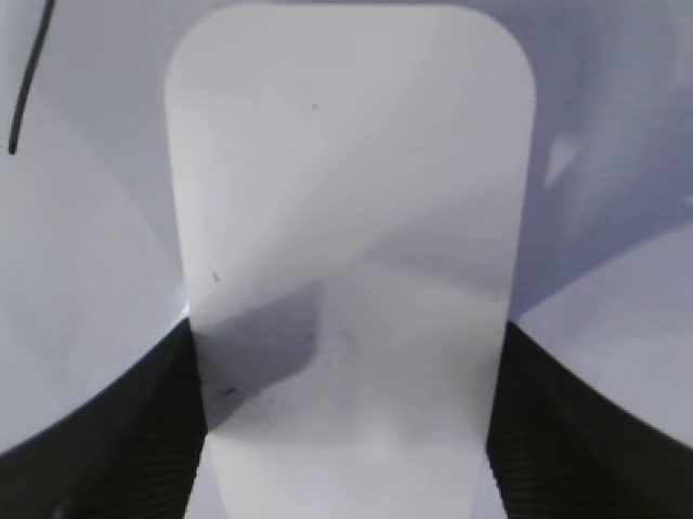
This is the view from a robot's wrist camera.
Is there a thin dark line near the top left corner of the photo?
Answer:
Yes, a thin dark line is visible near the top left corner.
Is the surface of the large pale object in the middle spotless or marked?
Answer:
It is marked with a few small dark specks.
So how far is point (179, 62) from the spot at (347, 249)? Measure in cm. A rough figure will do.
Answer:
4
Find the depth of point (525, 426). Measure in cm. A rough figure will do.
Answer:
9
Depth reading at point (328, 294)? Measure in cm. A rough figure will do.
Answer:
10
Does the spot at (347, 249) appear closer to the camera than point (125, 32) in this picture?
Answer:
yes
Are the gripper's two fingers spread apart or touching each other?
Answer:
The fingers are spread apart, so the gripper is not fully closed.
